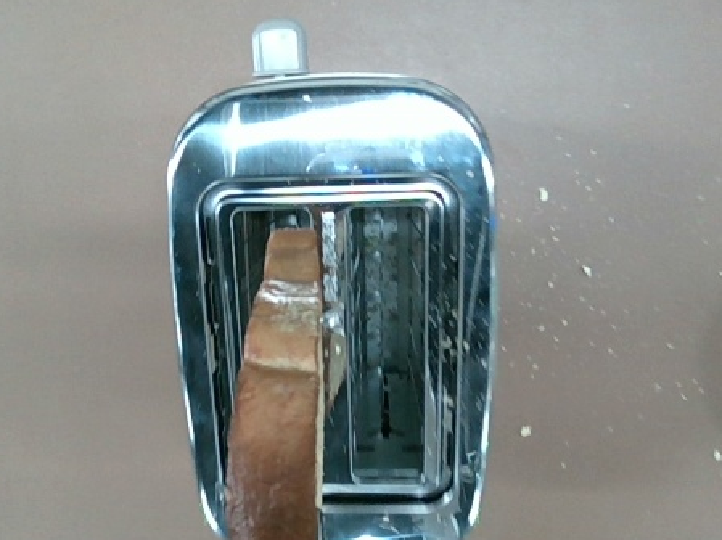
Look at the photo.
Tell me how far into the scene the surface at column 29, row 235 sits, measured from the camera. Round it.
47 centimetres
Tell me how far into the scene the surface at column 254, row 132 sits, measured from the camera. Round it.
27 centimetres
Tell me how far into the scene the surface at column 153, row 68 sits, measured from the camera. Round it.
44 centimetres
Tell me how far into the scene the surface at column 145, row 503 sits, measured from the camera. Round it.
52 centimetres
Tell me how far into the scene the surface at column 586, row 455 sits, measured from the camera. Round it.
50 centimetres
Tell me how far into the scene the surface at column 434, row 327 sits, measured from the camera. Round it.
29 centimetres
